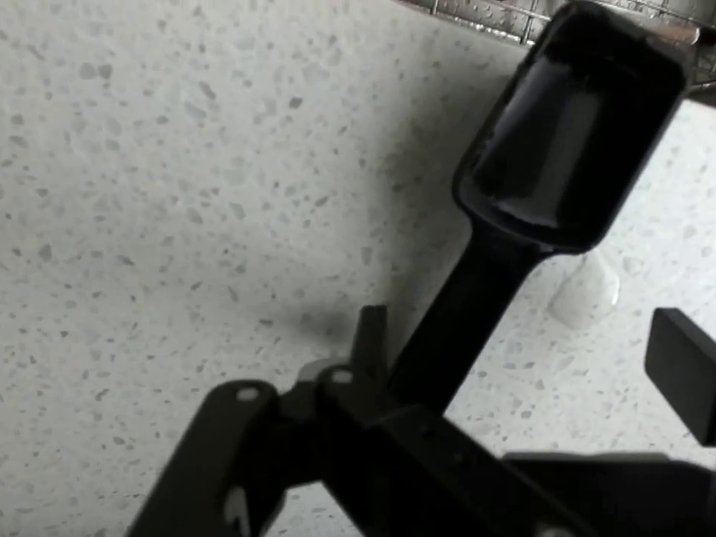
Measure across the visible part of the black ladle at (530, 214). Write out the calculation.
True span ~ 4.1 cm
Endpoints: (455, 171), (590, 249)
Span in the image = sqrt((590 - 455)**2 + (249 - 171)**2) = 156 px
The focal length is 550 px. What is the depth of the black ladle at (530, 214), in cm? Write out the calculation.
Depth = focal length * true span / span in the image = 550 * 4.1 / 156 = 14.5 cm
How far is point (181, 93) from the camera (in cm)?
13.9
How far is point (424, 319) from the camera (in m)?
0.157
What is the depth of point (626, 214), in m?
0.170
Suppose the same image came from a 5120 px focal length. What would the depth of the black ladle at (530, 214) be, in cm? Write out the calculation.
Depth = focal length * true span / span in the image = 5120 * 4.1 / 156 = 134.6 cm
